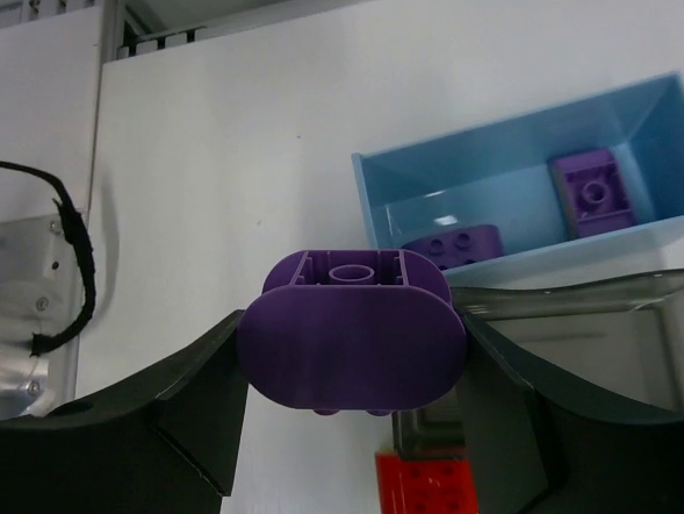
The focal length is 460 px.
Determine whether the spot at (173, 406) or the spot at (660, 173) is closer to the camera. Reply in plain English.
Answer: Between the spot at (660, 173) and the spot at (173, 406), the nearer to the camera turns out to be the spot at (173, 406).
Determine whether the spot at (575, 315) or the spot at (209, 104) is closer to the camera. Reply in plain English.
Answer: Between the spot at (209, 104) and the spot at (575, 315), the nearer to the camera turns out to be the spot at (575, 315).
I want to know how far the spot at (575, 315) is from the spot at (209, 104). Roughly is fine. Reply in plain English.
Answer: The vector from the spot at (575, 315) to the spot at (209, 104) has a length of 31 cm.
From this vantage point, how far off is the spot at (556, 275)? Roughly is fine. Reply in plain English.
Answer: The spot at (556, 275) appears at a camera distance of 27 cm.
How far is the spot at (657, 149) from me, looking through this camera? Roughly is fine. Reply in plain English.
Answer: The camera sees the spot at (657, 149) at a depth of 24 cm.
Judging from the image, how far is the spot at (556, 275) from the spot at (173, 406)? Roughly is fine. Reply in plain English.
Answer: In the real scene, the spot at (556, 275) and the spot at (173, 406) are separated by 25 cm, point to point.
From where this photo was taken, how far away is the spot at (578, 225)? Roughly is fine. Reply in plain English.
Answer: The camera is separated from the spot at (578, 225) by 25 cm.
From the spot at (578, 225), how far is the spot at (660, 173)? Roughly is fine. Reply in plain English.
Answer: The vector from the spot at (578, 225) to the spot at (660, 173) has a length of 5 cm.
